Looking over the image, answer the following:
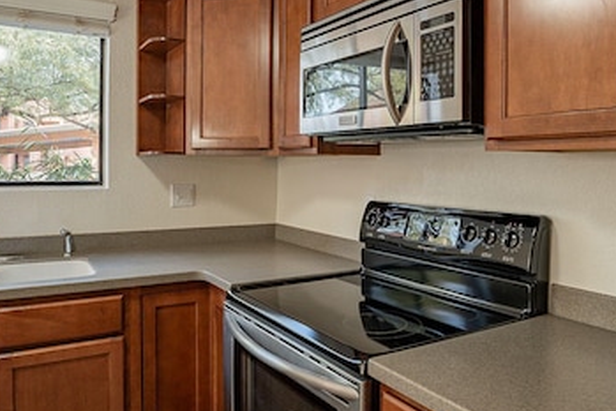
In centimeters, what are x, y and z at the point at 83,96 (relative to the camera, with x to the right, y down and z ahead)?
(-110, -54, 255)

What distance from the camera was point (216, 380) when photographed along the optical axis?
2132 millimetres

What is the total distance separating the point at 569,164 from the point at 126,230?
2.00 metres

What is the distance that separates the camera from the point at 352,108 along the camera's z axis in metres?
1.66

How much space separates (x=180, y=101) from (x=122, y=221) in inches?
25.9

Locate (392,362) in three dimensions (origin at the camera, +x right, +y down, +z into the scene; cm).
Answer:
(18, 33, 116)

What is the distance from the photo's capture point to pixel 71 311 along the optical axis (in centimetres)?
191

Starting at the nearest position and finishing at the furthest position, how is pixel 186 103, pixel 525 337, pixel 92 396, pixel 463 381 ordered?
1. pixel 463 381
2. pixel 525 337
3. pixel 92 396
4. pixel 186 103

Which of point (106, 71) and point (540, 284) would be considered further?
point (106, 71)

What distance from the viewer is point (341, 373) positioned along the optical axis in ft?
4.10

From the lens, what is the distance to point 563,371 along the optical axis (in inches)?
43.3

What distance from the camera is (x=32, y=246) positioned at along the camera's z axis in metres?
2.39

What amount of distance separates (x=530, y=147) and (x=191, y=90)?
1.63 meters

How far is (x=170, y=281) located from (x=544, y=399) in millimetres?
1454

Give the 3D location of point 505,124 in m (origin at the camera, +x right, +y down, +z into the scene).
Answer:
(0.48, -0.20, 1.25)

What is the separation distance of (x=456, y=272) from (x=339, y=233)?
2.68 ft

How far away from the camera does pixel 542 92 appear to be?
45.4 inches

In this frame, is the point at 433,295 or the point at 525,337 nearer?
the point at 525,337

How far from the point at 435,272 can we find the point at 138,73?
5.59 feet

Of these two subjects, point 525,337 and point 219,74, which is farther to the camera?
point 219,74

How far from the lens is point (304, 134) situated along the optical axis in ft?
6.70

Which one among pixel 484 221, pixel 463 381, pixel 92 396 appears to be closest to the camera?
pixel 463 381

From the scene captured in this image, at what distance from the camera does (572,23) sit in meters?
1.08
